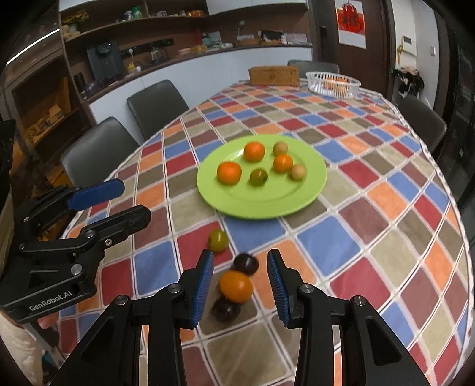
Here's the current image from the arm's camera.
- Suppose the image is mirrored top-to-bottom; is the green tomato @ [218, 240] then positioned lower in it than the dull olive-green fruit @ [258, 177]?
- No.
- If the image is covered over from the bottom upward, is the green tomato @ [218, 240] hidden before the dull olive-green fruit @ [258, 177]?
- Yes.
